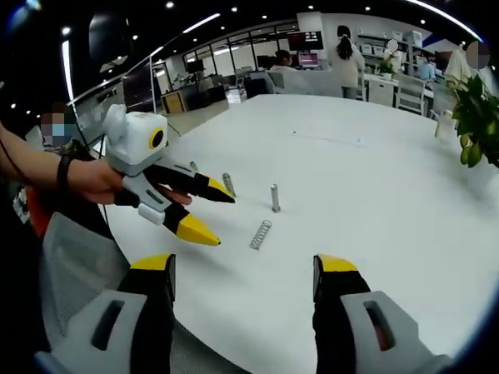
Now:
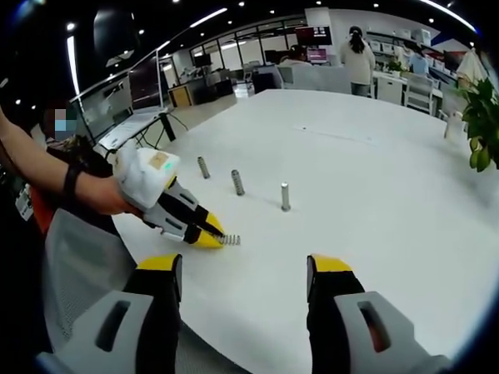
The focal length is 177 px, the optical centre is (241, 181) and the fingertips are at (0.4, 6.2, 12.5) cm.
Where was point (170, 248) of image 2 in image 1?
[163, 248]
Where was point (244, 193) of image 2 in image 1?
[235, 196]
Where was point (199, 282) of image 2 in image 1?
[194, 283]
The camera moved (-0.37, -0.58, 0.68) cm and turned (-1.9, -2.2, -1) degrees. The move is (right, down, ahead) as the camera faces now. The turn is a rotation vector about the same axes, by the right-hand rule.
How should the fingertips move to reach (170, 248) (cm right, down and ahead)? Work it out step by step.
Match in image 1: (163, 248)
Lens distortion: too large to triangulate
Depth by eye ≈ 28.9 cm
Right of the camera ≈ -13.0 cm
Down from the camera ≈ 12.4 cm
Offset = (right, down, depth) - fingertips = (-13.0, 12.4, 28.9) - (0.4, 6.2, 12.5) = (-13.4, 6.2, 16.4) cm
Is that point where the fingertips would close? no
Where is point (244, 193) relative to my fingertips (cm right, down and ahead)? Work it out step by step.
Match in image 1: (235, 196)
Lens distortion: small
With the camera's turn undone = (235, 196) rotated by (1.9, 2.2, 1) degrees = (242, 190)
Parallax in y = 190 - 193 = -3 px, too small to triangulate
Depth by eye ≈ 36.3 cm
Right of the camera ≈ 0.7 cm
Down from the camera ≈ 2.6 cm
Offset = (right, down, depth) - fingertips = (0.7, 2.6, 36.3) - (0.4, 6.2, 12.5) = (0.3, -3.6, 23.8) cm
Is that point where the fingertips would close? no
